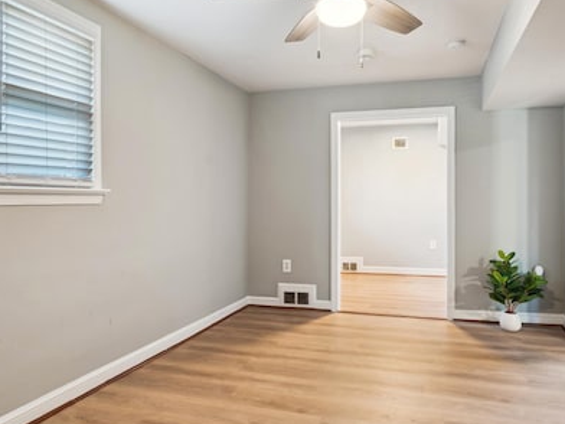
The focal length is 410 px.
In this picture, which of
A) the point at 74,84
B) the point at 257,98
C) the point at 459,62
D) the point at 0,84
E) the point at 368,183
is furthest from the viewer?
the point at 368,183

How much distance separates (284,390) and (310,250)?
2.10 metres

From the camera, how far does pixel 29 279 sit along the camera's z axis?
92.0 inches

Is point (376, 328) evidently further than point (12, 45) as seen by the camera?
Yes

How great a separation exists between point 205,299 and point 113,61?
2213mm

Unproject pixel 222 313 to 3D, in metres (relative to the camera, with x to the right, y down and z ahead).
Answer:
(-0.59, 1.03, 4.29)

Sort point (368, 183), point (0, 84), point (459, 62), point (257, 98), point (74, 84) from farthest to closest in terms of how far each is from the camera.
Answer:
1. point (368, 183)
2. point (257, 98)
3. point (459, 62)
4. point (74, 84)
5. point (0, 84)

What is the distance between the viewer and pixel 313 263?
4608mm

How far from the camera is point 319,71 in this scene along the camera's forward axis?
156 inches

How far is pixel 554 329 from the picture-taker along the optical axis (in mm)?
3663

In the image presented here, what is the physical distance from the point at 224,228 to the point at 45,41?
2367 millimetres

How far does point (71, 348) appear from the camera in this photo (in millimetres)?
2611

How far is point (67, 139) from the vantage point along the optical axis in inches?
99.6

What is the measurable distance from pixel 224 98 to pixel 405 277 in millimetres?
4004

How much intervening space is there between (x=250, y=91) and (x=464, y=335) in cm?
340

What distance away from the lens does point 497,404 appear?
7.73 feet

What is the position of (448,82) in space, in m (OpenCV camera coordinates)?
(1.73, -1.34, 4.08)

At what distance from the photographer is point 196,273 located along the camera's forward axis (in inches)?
152

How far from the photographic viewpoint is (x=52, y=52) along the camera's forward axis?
95.3 inches

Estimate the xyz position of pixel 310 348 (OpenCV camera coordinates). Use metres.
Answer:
(0.24, 1.11, 3.40)

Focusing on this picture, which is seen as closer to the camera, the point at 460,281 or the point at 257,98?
the point at 460,281

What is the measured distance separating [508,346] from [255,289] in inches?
105
